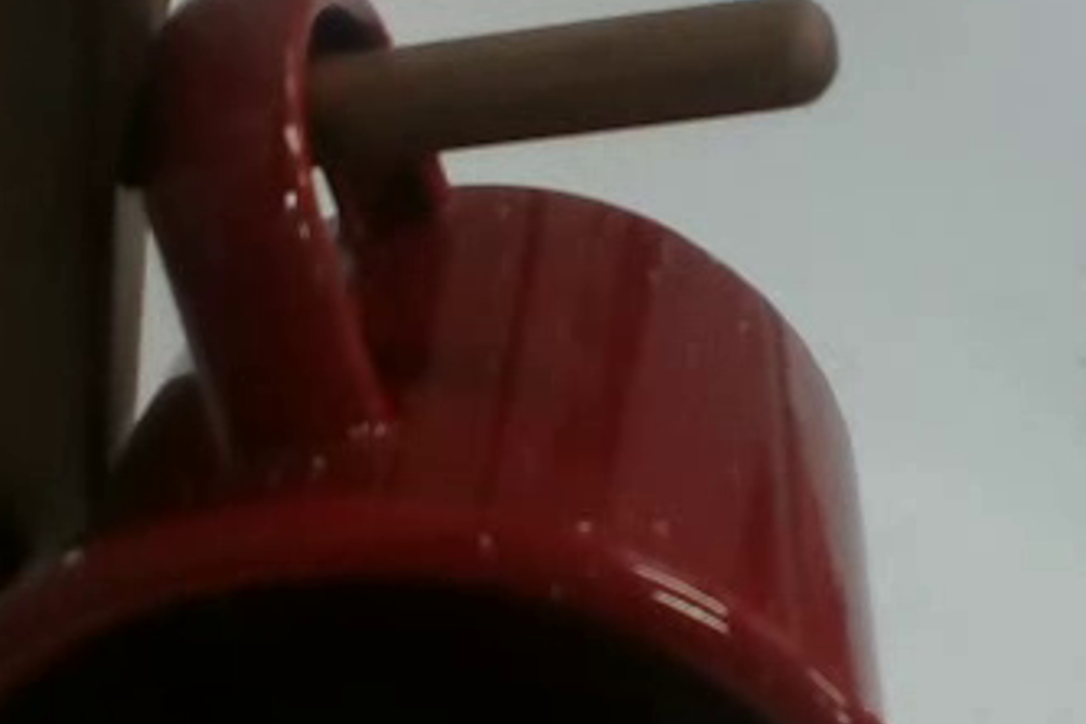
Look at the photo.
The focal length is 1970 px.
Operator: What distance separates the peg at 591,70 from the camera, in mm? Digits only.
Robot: 157
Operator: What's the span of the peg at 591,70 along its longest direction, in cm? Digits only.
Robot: 4.4
